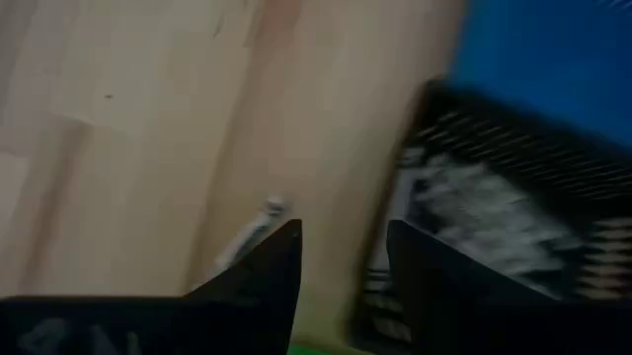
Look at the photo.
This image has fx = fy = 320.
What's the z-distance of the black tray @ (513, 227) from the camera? 18.2 centimetres
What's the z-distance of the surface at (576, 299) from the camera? 18.4 centimetres
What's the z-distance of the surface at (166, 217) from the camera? 17.0 centimetres
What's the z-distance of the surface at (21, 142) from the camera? 16.4 centimetres
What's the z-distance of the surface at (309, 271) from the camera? 17.7 centimetres
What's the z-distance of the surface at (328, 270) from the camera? 17.8 centimetres
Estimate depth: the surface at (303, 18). 18.0 centimetres
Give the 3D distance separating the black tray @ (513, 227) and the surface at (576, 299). 5.7 centimetres
